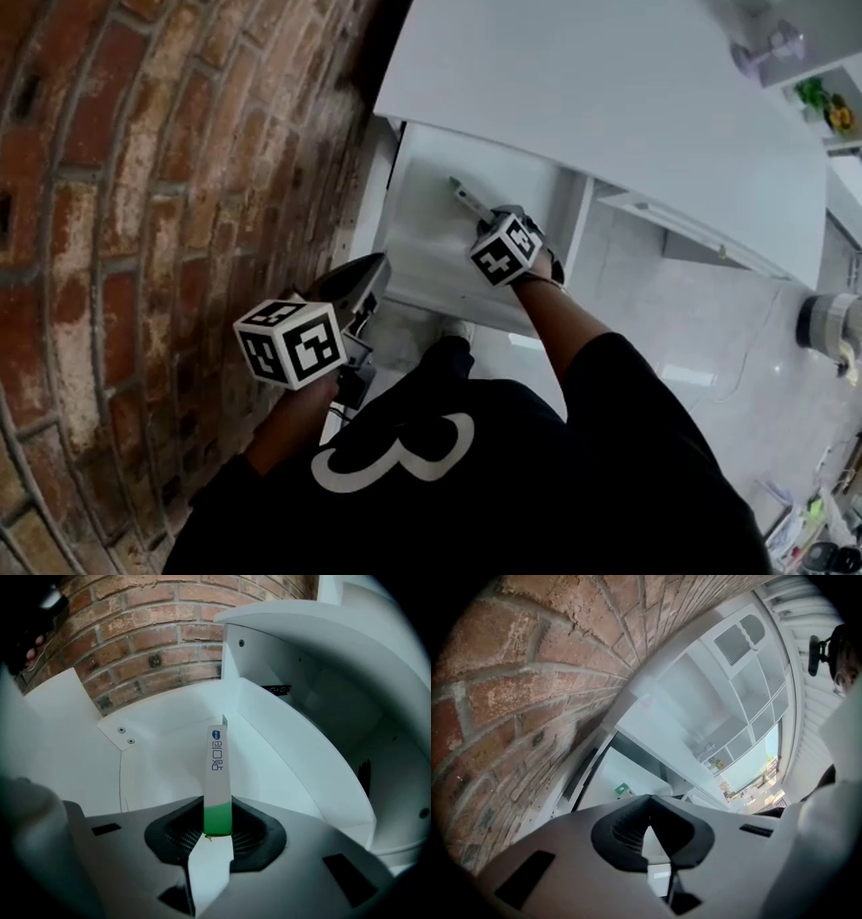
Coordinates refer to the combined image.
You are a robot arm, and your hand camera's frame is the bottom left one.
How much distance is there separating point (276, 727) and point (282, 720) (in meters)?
0.018

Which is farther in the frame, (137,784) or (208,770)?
(137,784)

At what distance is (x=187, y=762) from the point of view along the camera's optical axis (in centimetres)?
16.5

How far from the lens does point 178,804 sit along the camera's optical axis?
0.436 ft

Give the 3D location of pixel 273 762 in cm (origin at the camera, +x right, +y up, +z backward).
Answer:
(10.2, -2.9, -16.9)

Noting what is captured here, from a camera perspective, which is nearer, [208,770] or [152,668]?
[208,770]

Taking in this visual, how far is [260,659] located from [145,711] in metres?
0.274

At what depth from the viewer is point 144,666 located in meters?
0.193

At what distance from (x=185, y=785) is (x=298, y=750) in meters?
0.185

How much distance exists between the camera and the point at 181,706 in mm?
174

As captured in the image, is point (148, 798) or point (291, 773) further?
point (291, 773)

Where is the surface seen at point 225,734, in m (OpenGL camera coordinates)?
(0.011, 0.014, -0.115)

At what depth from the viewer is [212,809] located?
0.083 meters

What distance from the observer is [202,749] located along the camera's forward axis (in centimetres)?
18.1

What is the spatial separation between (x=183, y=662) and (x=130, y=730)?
238 millimetres

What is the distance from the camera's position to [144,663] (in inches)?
7.38

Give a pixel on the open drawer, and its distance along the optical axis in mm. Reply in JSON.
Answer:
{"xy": [169, 769], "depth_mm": 157}

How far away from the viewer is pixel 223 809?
0.083 metres
